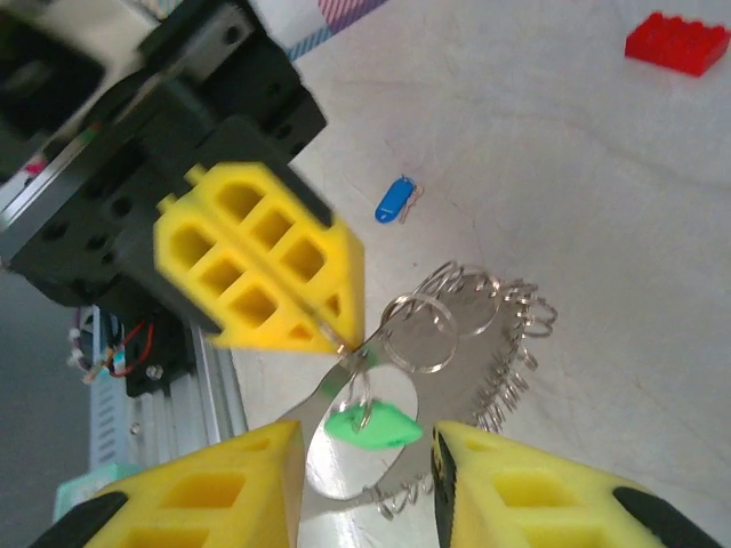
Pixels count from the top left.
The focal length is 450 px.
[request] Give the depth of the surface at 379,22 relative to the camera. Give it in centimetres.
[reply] The camera is 55.4 cm from the surface at 379,22.
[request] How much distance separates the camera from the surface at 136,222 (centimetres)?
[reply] I'd estimate 13.0 cm.
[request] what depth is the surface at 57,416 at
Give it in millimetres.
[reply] It's about 432 mm away.
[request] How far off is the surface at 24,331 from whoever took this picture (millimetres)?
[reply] Depth: 517 mm.
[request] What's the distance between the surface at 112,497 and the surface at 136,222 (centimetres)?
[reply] approx 8.7 cm
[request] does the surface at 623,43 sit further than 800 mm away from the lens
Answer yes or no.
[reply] No.
